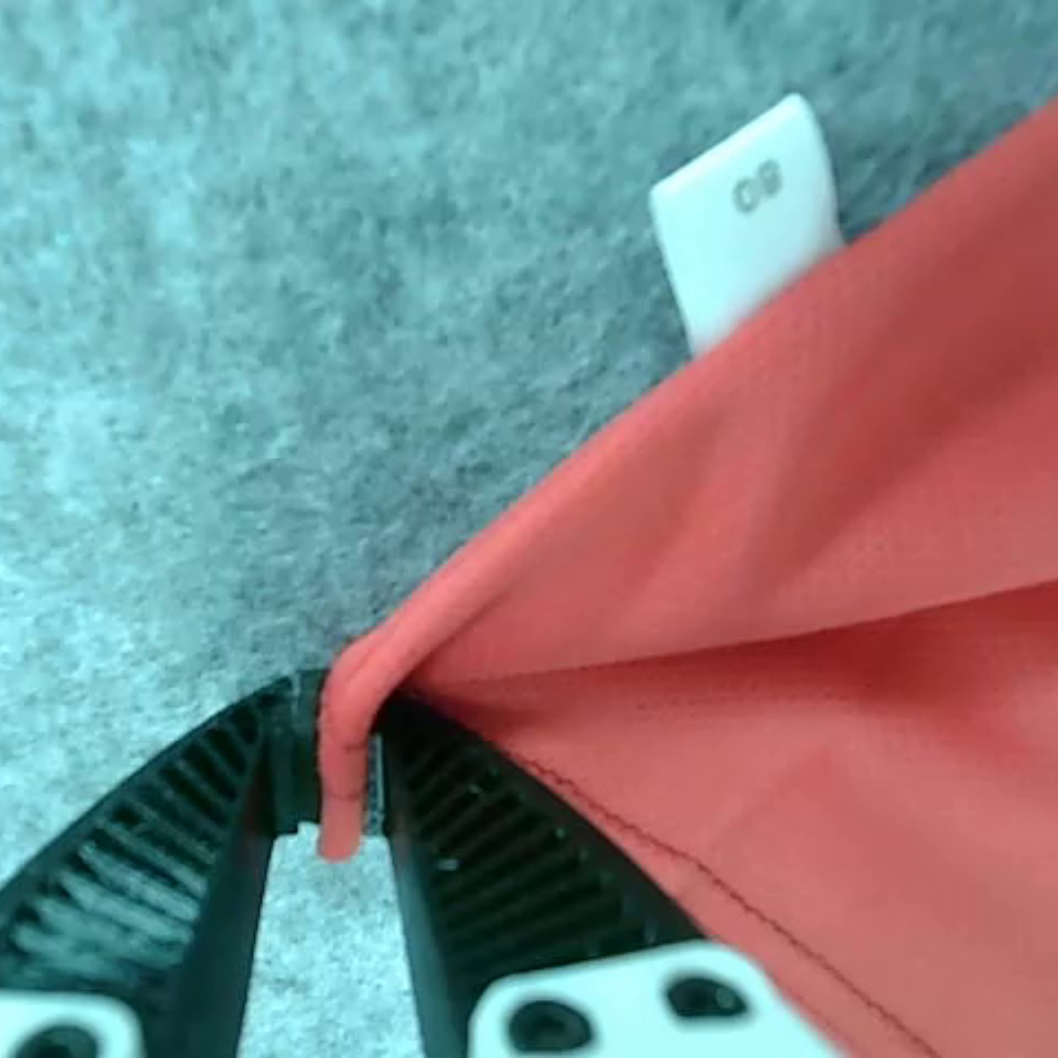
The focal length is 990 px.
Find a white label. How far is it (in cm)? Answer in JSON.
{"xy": [743, 221], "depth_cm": 9.2}
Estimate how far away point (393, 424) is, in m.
0.103
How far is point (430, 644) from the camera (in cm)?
11.0
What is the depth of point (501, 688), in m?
0.116
